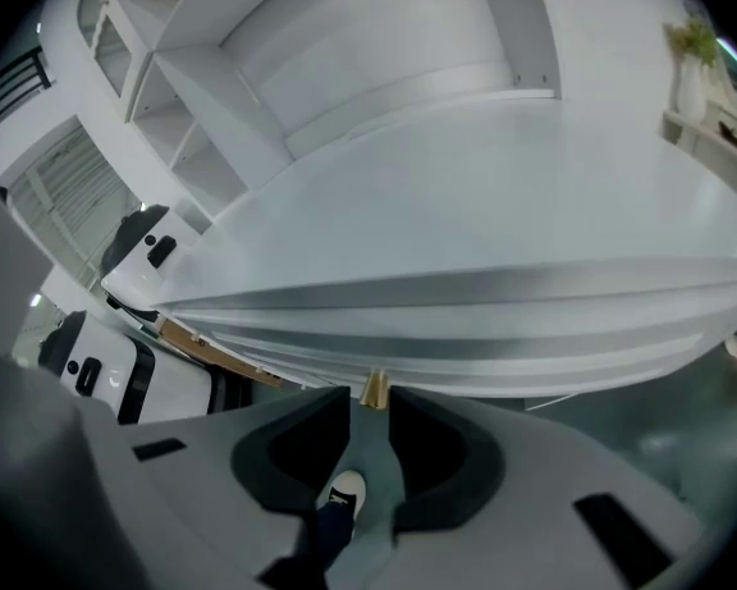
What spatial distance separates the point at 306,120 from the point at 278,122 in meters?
0.106

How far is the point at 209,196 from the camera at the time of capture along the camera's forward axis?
0.520m

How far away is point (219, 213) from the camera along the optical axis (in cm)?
56.3

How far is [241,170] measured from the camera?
39.3cm

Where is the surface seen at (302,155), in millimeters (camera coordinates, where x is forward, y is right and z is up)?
(530, -215, 456)

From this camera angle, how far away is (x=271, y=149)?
467mm

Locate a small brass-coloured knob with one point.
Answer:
[374, 387]

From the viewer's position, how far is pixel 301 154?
52.7 centimetres

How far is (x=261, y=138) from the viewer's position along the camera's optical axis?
431mm

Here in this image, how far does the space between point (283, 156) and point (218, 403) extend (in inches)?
47.87

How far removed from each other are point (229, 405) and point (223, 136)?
3.955 ft

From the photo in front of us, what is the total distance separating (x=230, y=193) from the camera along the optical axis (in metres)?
0.593

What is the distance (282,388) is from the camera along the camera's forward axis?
915 millimetres

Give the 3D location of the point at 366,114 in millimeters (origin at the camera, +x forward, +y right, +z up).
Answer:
(404, -5, 485)
